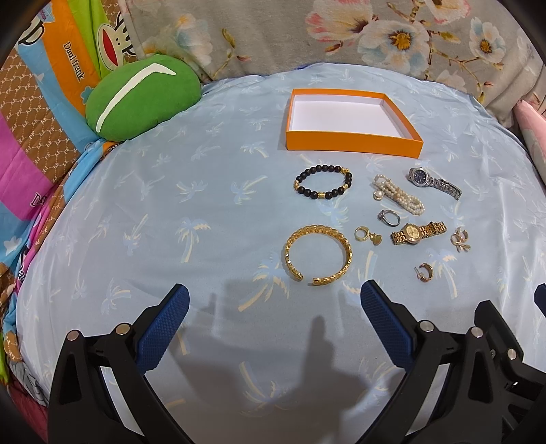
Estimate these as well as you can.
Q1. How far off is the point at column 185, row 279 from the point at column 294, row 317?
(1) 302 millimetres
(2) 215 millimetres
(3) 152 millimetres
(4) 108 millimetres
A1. (4) 108 millimetres

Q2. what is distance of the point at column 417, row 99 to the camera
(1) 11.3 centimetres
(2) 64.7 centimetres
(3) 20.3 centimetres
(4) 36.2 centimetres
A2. (4) 36.2 centimetres

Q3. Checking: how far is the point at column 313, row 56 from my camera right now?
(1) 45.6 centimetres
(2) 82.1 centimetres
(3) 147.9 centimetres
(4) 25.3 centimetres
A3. (1) 45.6 centimetres

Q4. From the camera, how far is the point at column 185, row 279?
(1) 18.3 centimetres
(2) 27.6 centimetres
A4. (1) 18.3 centimetres

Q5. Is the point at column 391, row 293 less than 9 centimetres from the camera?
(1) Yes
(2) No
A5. (2) No

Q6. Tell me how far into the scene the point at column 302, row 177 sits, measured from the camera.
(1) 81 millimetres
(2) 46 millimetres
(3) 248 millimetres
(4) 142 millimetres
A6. (3) 248 millimetres

